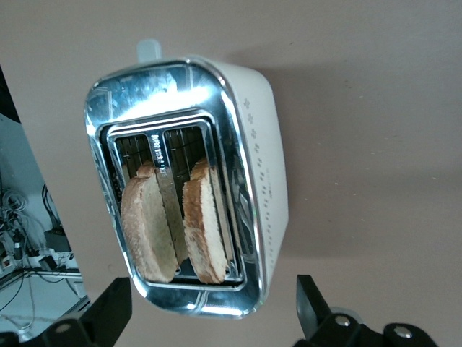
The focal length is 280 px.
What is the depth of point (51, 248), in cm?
155.1
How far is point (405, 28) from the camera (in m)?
0.310
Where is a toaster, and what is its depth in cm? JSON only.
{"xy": [172, 112], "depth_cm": 22.2}
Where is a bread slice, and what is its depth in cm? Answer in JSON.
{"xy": [203, 235], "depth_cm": 20.8}
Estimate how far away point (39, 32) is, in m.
0.451
